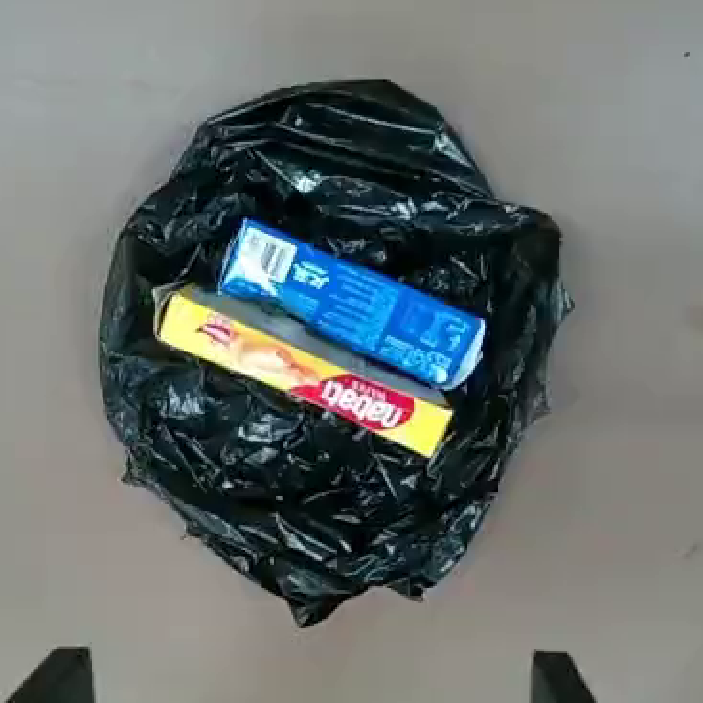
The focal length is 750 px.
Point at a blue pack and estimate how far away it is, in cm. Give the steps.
Pixel: (349, 303)
Edges: (227, 253), (478, 363)
Size in pixels = √((478 - 227)² + (363 - 253)²) = 274 px
Physical size ≈ 18.6 cm
Depth = focal length · physical size / size in pixels = 750 · 18.6 / 274 = 50.9 cm
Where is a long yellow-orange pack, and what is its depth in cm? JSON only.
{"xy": [305, 376], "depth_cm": 48.1}
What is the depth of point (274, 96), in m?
0.492
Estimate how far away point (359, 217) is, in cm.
50.0
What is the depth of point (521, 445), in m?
0.608
